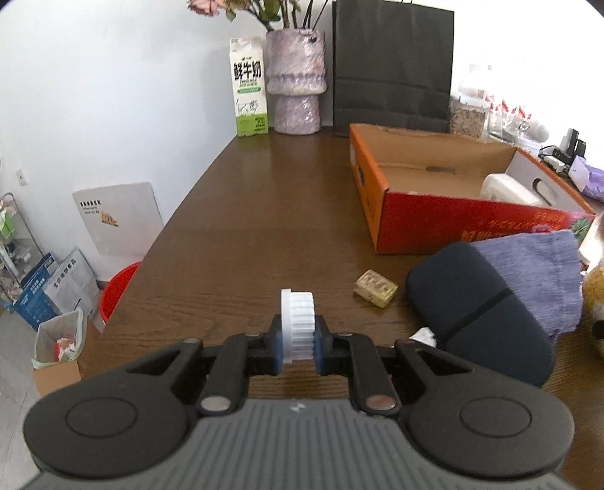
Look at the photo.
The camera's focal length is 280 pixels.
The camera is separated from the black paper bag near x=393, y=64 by 47 cm.
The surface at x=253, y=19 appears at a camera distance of 50 cm.
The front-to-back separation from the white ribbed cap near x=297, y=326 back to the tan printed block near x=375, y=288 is 10 cm.
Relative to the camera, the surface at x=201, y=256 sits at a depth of 28 cm.
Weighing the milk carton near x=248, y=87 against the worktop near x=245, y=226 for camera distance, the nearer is the worktop.
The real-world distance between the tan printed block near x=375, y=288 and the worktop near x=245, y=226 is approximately 17 cm.
